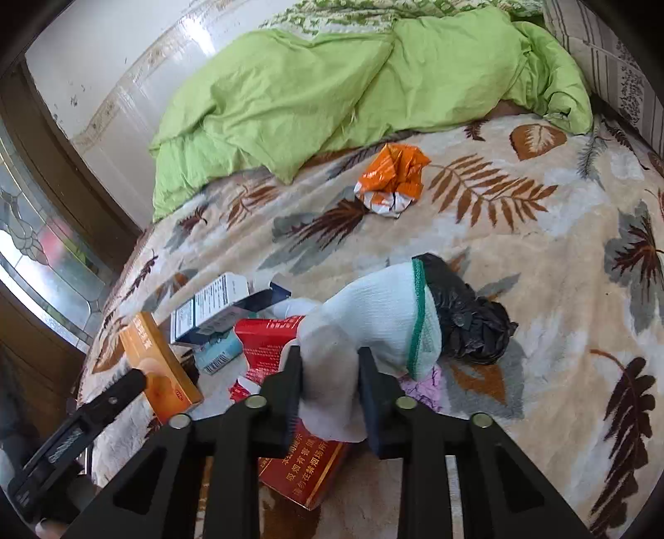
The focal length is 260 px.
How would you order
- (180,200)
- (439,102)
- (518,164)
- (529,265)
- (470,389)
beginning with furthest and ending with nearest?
(180,200), (439,102), (518,164), (529,265), (470,389)

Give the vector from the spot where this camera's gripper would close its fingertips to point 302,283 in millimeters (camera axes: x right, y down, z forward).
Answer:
(-24, -38, 104)

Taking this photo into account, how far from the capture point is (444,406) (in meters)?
0.13

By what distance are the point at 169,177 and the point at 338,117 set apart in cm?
42.5

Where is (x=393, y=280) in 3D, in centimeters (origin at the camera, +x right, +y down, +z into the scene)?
(3.0, -0.2, 11.5)

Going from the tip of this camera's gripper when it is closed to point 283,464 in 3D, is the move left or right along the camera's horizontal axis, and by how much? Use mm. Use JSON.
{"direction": "left", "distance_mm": 26}

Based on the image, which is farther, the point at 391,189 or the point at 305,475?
the point at 391,189

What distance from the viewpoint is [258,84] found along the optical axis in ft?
1.06

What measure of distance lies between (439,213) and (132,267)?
0.66 m

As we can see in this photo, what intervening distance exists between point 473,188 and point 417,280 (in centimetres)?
18.9

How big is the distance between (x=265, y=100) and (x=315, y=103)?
8.7cm

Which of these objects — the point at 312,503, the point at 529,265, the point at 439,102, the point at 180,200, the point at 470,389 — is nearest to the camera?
the point at 312,503

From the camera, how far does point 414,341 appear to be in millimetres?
113

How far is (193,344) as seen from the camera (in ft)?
0.66

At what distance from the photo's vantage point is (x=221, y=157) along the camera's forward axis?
40.8 centimetres

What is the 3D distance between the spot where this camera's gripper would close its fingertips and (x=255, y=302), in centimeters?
8.1

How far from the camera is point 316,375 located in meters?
0.10

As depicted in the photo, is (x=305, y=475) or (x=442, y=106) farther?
(x=442, y=106)

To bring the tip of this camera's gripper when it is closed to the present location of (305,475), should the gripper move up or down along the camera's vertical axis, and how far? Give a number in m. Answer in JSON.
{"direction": "down", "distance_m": 0.066}

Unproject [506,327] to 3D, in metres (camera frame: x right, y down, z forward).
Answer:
(0.105, 0.025, 0.122)

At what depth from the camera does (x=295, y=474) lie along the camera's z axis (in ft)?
0.36

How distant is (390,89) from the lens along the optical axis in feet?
1.10

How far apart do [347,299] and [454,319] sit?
6.3 cm

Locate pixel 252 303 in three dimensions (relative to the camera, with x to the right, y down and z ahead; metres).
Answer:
(-0.056, 0.013, 0.184)

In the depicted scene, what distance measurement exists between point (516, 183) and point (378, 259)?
0.18 metres

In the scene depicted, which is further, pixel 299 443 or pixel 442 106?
pixel 442 106

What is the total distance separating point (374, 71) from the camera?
31.4cm
